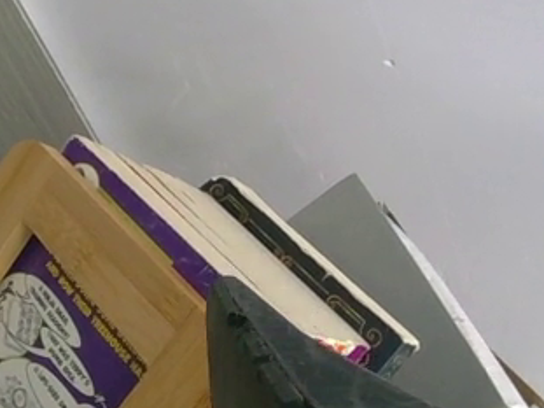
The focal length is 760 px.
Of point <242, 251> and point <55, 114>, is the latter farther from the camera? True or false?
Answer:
True
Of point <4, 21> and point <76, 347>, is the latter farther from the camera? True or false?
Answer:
False
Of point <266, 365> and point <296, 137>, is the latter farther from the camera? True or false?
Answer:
True
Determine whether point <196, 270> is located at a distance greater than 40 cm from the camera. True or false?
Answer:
False
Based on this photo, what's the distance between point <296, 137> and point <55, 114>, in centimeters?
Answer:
18.7
